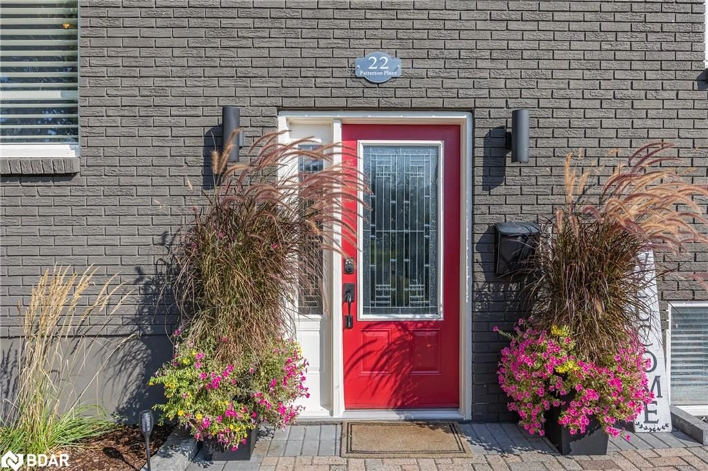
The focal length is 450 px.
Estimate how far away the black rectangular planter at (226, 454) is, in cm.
290.0
